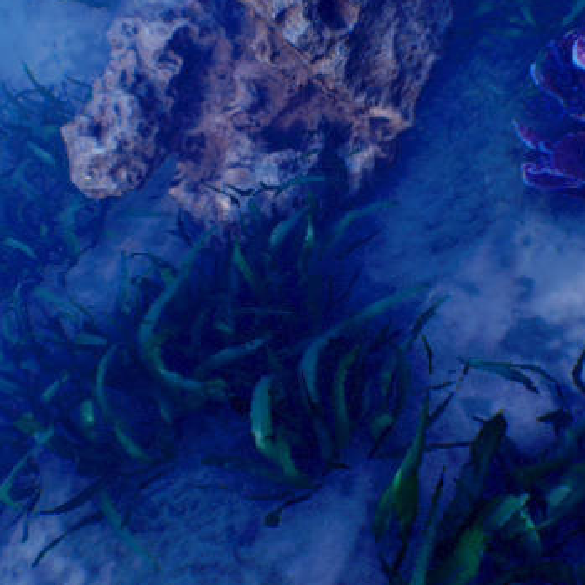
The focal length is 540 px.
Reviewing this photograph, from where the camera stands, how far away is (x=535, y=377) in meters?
4.07

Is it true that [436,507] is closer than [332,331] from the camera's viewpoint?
Yes

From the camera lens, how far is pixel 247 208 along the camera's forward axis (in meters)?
4.91

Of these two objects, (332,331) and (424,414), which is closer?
(424,414)

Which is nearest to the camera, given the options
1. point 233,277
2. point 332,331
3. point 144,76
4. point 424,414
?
point 424,414

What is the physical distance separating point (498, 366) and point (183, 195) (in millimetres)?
3338

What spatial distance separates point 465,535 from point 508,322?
2.46 meters

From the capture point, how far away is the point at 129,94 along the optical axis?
458 cm

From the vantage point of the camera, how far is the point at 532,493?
3.08m

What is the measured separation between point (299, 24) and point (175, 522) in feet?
11.6

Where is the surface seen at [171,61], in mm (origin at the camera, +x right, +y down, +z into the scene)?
(-1080, -2096, 4695)

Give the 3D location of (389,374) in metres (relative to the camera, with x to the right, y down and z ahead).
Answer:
(0.69, 0.56, 3.79)

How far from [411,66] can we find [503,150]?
1.16m

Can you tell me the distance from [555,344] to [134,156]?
3837 millimetres

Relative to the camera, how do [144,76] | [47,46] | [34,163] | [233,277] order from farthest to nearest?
[47,46]
[34,163]
[144,76]
[233,277]

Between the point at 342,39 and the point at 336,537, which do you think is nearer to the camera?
the point at 336,537

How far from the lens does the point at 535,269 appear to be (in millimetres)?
4402

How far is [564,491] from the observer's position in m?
3.21

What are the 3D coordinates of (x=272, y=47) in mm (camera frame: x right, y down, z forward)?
(-158, -1985, 4174)

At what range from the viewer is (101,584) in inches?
148

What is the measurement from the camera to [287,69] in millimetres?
4303

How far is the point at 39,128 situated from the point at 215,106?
216 centimetres

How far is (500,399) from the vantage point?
396 centimetres
